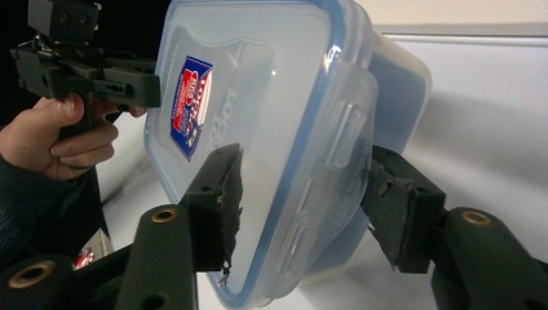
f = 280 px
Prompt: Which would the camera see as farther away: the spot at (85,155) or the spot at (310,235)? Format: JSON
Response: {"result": "spot at (85,155)"}

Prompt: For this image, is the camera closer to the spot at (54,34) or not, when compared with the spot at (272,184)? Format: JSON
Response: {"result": false}

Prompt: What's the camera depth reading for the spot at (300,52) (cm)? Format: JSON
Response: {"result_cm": 8.2}

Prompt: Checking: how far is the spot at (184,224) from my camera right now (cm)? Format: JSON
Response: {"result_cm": 6.1}

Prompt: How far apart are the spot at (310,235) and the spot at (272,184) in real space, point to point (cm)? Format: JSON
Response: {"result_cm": 2.0}

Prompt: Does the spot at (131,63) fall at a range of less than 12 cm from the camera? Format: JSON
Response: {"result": false}

